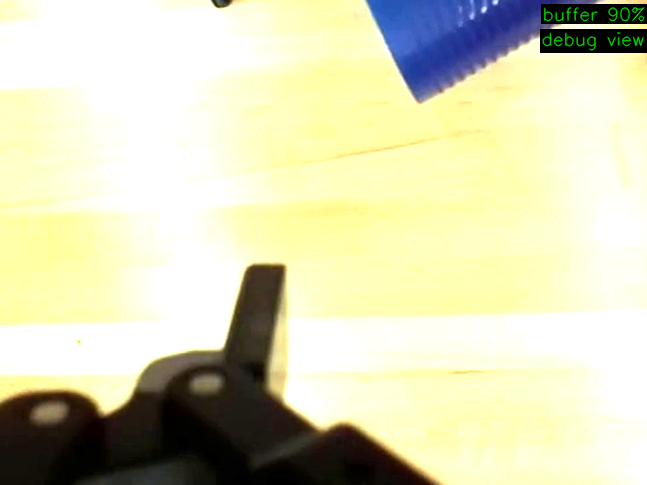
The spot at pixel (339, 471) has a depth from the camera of 3.6 inches.
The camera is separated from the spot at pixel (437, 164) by 12.7 inches.
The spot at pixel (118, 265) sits 14.2 inches from the camera.
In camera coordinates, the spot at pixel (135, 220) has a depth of 13.8 inches.
